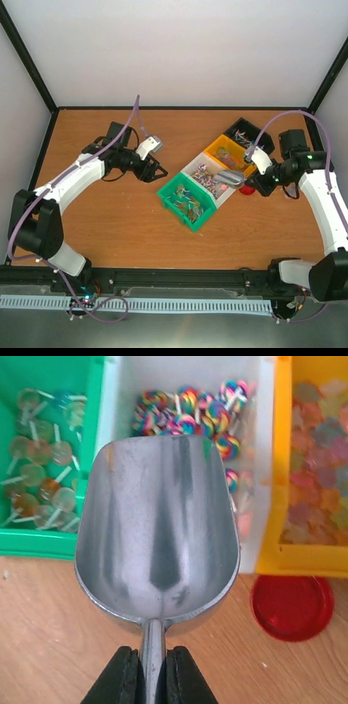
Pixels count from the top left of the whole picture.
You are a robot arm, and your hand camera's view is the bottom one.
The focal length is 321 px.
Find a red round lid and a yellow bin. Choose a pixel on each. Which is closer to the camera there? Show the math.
Red round lid: at (293, 607), depth ~ 26.6 cm
Yellow bin: at (280, 519), depth ~ 20.9 cm
Comparison: 20.9 < 26.6
Closer: yellow bin
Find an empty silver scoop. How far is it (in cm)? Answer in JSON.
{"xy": [158, 532], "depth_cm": 11.0}
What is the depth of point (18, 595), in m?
0.298
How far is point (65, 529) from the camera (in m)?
0.286
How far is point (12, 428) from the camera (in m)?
0.311
